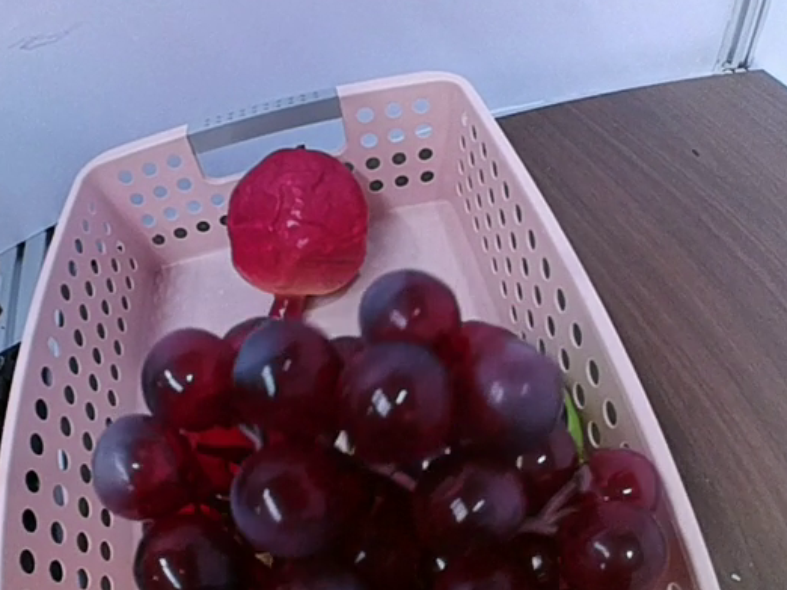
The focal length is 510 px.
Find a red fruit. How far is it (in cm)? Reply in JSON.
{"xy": [297, 207], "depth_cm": 21.0}
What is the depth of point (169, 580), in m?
0.08
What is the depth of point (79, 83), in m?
0.26
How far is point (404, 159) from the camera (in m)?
0.27
